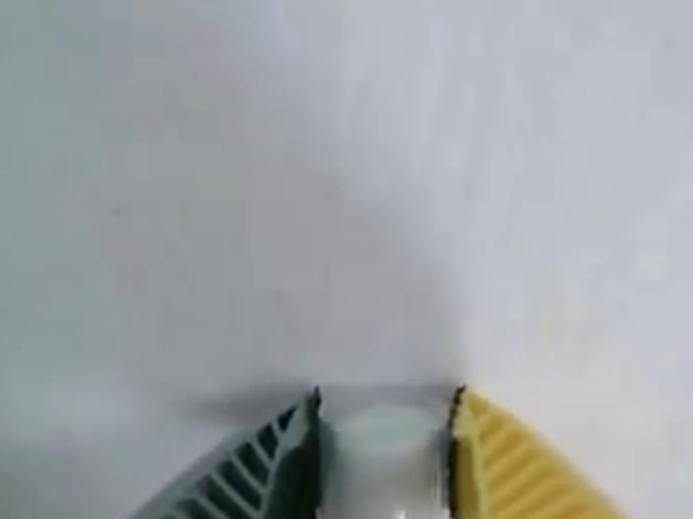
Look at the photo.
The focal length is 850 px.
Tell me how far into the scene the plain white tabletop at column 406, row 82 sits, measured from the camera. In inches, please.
Somewhere near 4.2 in.
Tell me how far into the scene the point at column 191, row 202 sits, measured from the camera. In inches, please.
Somewhere near 4.5 in.
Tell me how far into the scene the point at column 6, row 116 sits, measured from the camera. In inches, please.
Somewhere near 4.4 in.
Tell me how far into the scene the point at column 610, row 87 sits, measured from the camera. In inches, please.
Somewhere near 4.2 in.
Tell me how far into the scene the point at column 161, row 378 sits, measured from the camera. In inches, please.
Somewhere near 4.8 in.
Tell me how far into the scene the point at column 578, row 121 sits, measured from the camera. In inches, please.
Somewhere near 4.2 in.
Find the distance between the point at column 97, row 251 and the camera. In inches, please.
Looks like 4.6 in.
